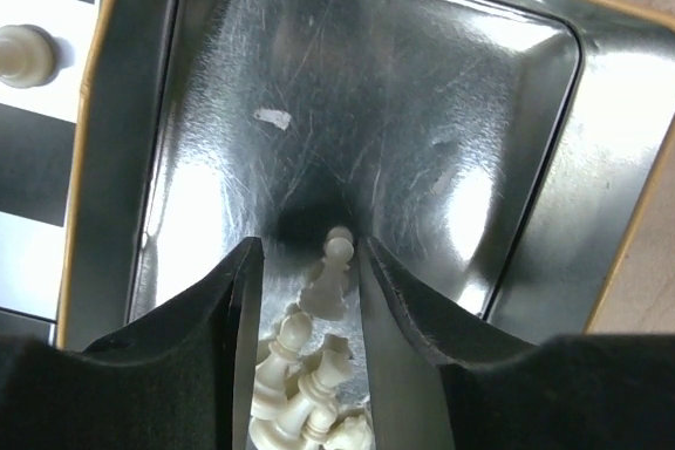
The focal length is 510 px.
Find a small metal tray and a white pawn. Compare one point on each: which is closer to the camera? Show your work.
Small metal tray: at (345, 76), depth ≈ 14.6 cm
White pawn: at (11, 58), depth ≈ 12.1 cm
Comparison: 12.1 < 14.6
Closer: white pawn
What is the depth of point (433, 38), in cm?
14.2
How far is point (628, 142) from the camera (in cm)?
11.5
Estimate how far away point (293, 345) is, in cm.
16.4
